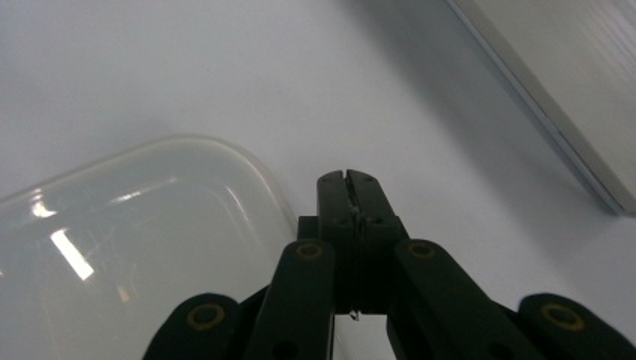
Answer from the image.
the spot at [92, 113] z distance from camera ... 16.0 centimeters
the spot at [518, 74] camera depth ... 16.4 centimeters
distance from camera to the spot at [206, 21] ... 16.9 centimeters
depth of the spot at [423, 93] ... 17.0 centimeters
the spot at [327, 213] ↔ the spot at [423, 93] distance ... 11.3 centimeters
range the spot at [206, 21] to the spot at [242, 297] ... 14.1 centimeters
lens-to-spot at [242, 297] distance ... 15.3 centimeters
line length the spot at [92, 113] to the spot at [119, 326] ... 10.3 centimeters
